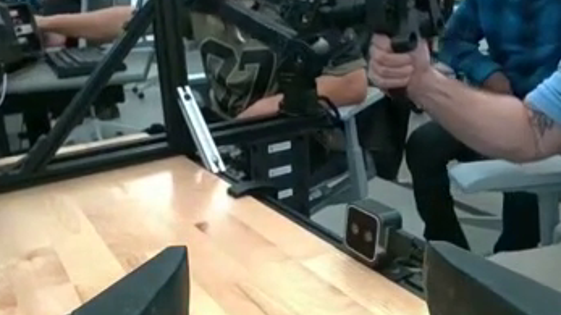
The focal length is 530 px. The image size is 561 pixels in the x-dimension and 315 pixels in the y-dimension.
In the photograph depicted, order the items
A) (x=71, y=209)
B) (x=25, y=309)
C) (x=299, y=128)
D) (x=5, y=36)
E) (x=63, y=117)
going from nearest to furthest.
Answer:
(x=25, y=309), (x=5, y=36), (x=71, y=209), (x=63, y=117), (x=299, y=128)

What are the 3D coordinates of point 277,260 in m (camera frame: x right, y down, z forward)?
(-0.004, 0.097, 0.488)

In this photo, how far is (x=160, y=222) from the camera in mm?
577

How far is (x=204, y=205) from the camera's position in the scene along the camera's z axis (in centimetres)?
61.8

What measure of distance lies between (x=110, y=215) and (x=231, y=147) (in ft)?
0.981

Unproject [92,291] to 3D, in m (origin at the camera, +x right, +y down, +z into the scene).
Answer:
(-0.164, 0.117, 0.445)

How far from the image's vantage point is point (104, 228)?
0.568m

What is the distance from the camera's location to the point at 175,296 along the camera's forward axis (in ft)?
0.294

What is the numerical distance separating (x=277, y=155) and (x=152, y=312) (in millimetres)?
830

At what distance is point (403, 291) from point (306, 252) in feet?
0.342

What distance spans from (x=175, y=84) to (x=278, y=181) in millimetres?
258

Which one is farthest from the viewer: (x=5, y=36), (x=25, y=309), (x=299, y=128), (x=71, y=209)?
(x=299, y=128)

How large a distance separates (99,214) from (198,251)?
167mm

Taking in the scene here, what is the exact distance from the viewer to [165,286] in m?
0.084

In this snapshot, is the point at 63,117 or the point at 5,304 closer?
the point at 5,304

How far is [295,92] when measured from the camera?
0.929 meters

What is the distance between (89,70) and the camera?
1.199m

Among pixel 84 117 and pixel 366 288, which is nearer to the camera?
pixel 366 288

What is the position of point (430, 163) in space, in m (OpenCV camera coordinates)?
(0.518, 0.023, 1.844)

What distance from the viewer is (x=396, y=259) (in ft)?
1.489

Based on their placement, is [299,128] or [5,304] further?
[299,128]

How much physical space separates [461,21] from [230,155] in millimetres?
1425

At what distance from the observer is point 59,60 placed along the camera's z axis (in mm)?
1297
